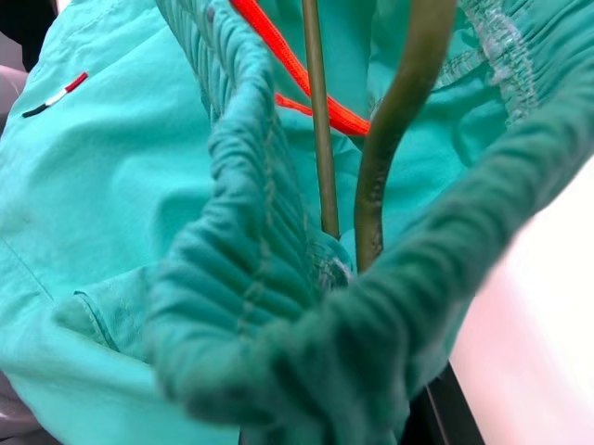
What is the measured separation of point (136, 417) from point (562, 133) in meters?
0.136

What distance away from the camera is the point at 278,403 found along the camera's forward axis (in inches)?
2.11

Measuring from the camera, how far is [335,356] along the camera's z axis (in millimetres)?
53

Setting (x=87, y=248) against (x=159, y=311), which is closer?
(x=159, y=311)

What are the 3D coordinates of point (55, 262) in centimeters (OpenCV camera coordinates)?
(-9.6, 1.6, 14.6)

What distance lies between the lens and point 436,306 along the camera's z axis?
6.1 centimetres

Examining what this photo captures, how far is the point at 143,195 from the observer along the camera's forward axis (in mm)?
148

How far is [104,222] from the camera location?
0.149 metres

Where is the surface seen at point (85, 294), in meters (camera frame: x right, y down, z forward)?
(-0.072, 0.025, 0.125)

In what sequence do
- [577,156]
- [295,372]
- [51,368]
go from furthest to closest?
[51,368] → [577,156] → [295,372]

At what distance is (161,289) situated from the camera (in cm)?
6.9

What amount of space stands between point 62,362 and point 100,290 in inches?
0.97

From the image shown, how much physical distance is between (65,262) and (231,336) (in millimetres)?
112

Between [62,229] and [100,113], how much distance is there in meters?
0.056

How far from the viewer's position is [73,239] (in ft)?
0.486

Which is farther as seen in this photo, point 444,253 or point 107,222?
point 107,222

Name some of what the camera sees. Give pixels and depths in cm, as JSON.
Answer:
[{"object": "waistband", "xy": [277, 352], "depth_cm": 5.4}]

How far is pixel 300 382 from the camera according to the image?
53 mm
